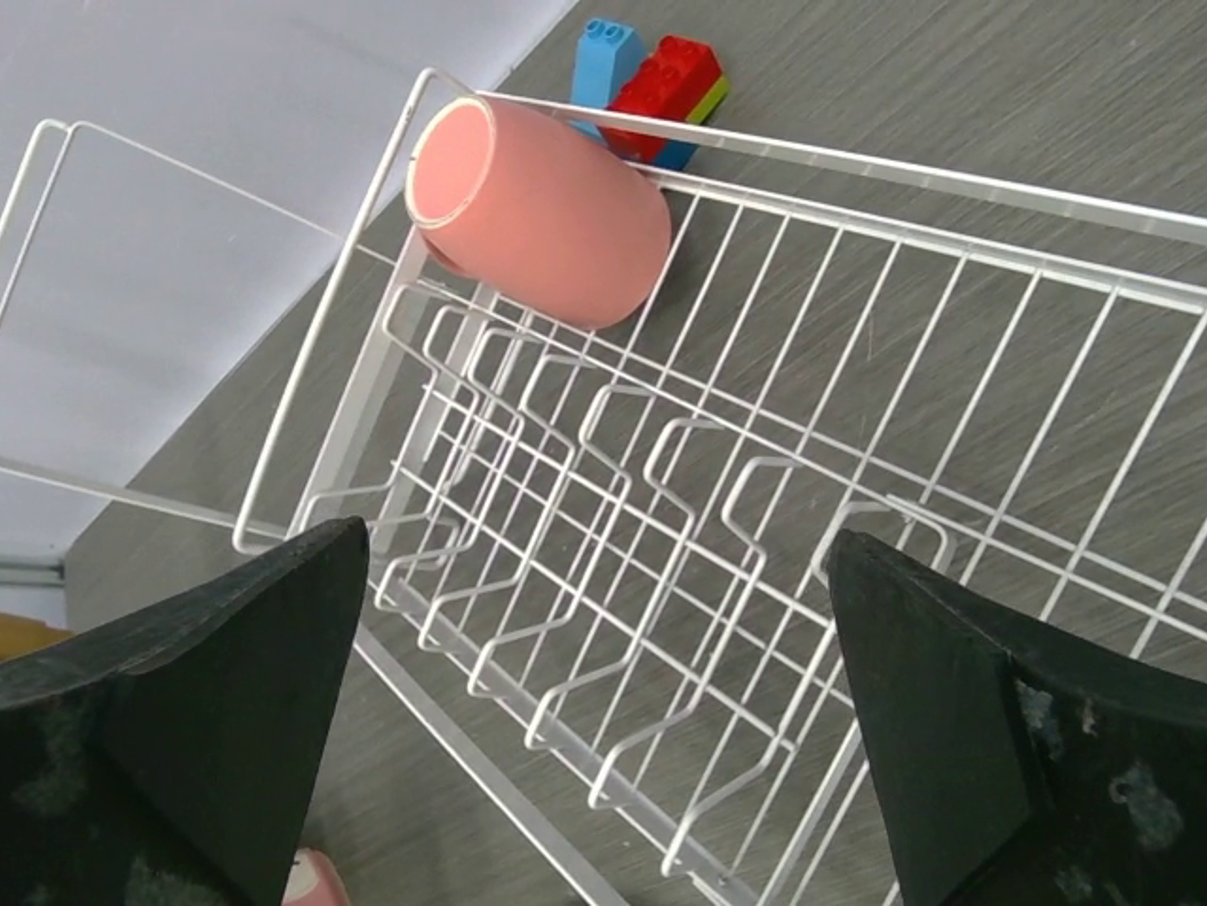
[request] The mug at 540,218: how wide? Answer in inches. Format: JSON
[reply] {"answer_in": 2.9}
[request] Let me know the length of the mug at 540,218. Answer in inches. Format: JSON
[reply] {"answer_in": 4.7}
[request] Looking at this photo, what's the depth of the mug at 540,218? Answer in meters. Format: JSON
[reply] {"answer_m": 0.330}
